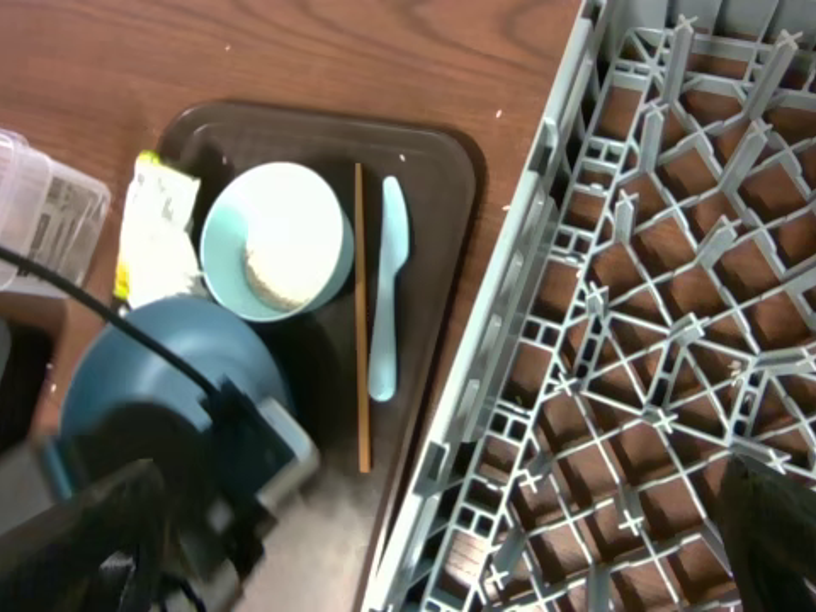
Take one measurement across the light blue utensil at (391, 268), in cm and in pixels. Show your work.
Actual size ≈ 16.9 cm
Edges: (382, 400), (398, 182)
Apparent size = sqrt((398 - 382)^2 + (400 - 182)^2) = 219 px
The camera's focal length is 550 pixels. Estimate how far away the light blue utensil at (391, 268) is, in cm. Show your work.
Distance = focal length * actual size / apparent size = 550 * 16.9 / 219 = 42.4 cm
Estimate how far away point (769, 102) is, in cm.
36.1
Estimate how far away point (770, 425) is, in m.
0.334
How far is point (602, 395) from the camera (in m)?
0.363
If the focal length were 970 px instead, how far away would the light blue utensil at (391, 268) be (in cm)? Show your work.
Distance = focal length * actual size / apparent size = 970 * 16.9 / 219 = 74.9 cm
